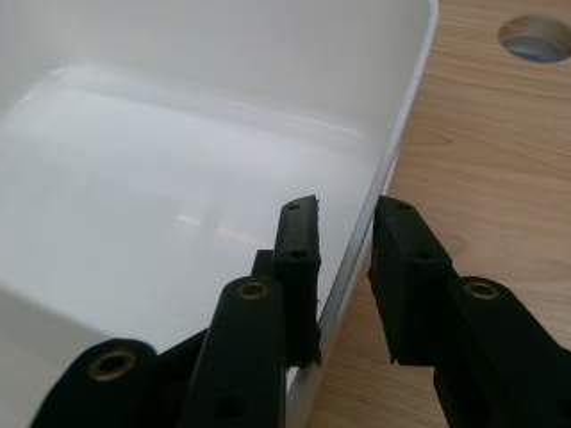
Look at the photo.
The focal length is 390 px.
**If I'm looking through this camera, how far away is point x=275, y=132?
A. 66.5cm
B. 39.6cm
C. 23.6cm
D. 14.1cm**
C. 23.6cm

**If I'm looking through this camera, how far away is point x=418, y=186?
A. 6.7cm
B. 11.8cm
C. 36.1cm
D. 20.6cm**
D. 20.6cm

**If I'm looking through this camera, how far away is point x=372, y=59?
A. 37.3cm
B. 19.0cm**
B. 19.0cm

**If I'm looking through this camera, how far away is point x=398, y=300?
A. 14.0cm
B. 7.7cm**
B. 7.7cm

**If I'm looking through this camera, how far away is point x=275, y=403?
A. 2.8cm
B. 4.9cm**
B. 4.9cm

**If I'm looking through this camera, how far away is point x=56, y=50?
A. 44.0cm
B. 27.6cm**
B. 27.6cm

